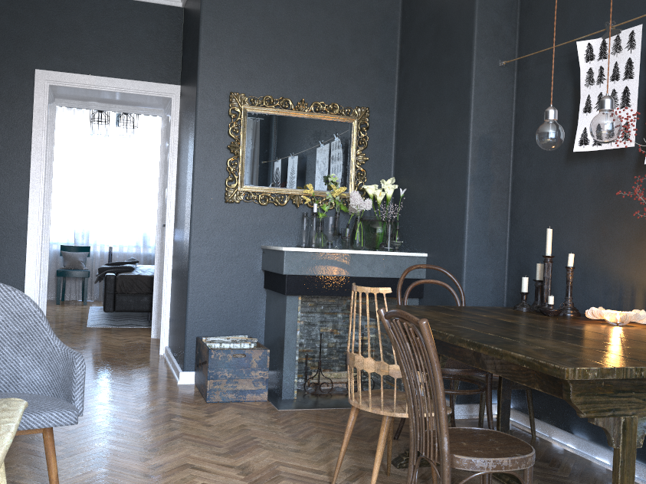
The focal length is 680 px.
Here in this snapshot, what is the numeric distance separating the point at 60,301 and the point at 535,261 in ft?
24.8

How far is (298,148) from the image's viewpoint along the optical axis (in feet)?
16.0

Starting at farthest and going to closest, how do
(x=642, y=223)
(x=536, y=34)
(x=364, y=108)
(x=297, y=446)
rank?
1. (x=364, y=108)
2. (x=536, y=34)
3. (x=297, y=446)
4. (x=642, y=223)

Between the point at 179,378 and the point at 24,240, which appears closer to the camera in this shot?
the point at 179,378

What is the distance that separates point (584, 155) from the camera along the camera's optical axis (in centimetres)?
356

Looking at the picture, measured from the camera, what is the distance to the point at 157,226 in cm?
662

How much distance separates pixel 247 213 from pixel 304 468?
7.14 ft

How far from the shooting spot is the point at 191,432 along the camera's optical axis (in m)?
3.51

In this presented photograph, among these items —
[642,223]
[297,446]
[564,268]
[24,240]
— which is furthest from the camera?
[24,240]

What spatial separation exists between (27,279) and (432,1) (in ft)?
12.2

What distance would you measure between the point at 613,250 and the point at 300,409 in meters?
1.97

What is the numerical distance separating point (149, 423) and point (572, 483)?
2122mm

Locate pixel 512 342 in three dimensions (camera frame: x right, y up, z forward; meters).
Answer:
(0.60, -0.32, 2.15)

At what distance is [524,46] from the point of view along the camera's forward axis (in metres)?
4.11

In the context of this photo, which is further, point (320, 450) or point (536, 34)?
point (536, 34)

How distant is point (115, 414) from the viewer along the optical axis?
12.4 ft

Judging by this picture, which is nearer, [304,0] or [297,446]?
[297,446]

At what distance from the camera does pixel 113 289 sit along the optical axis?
23.8ft

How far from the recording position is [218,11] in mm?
4701

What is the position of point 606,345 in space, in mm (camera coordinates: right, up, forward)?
(909, -333, 2188)

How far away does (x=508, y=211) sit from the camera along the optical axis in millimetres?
4176

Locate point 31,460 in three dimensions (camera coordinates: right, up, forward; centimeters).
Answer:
(-127, -96, 296)

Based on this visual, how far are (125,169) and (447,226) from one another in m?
6.80
